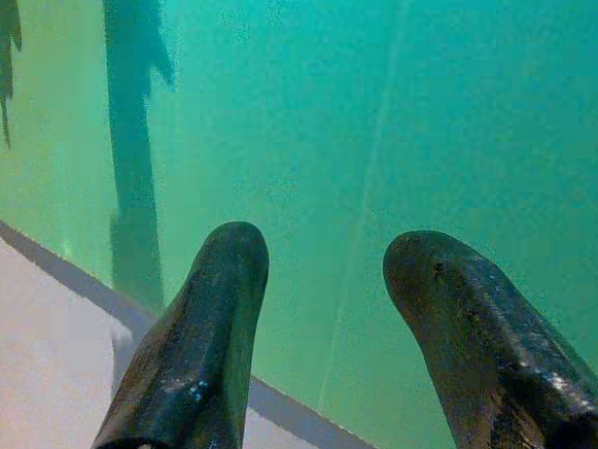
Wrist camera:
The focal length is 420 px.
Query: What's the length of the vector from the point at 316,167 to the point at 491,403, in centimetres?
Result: 13.1 cm
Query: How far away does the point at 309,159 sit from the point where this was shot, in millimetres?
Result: 181 mm
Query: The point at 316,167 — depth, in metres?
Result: 0.180 m
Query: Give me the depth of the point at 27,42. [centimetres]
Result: 29.4 cm
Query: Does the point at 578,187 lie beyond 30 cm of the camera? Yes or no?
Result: no
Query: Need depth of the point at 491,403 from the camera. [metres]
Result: 0.062 m
